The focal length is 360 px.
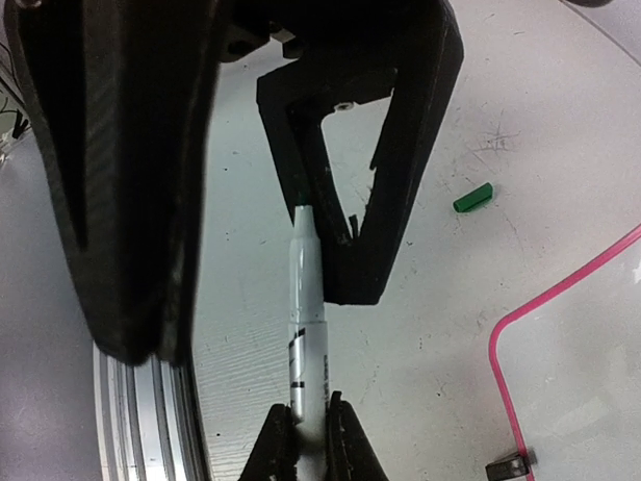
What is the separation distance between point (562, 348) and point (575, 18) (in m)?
0.614

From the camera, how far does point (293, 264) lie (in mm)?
91

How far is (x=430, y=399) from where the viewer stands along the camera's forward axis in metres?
0.238

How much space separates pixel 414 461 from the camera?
0.218 metres

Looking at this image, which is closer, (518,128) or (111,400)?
(111,400)

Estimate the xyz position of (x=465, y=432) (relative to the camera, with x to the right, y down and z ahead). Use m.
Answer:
(0.106, 0.139, 0.221)

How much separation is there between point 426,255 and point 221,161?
243mm

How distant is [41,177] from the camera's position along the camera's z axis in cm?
44.3

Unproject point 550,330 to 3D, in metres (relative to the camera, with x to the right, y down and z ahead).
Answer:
(0.139, 0.054, 0.181)

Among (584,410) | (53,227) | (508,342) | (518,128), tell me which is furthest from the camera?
(53,227)

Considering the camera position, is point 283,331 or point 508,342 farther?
point 283,331

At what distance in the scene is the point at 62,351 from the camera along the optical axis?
11.61 inches

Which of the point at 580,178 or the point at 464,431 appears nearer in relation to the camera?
the point at 464,431

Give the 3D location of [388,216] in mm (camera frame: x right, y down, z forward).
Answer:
(17, -6, 87)

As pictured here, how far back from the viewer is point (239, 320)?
11.57 inches

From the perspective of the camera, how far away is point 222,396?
10.40 inches

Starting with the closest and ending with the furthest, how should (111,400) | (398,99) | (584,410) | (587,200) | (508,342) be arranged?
(398,99), (584,410), (508,342), (111,400), (587,200)

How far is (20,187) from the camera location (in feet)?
1.467

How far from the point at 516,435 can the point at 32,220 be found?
60.2 centimetres

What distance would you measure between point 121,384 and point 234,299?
134 millimetres

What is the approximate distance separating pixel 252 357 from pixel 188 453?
9.8cm

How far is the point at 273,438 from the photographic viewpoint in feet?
0.244

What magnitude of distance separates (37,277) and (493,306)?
49.5cm
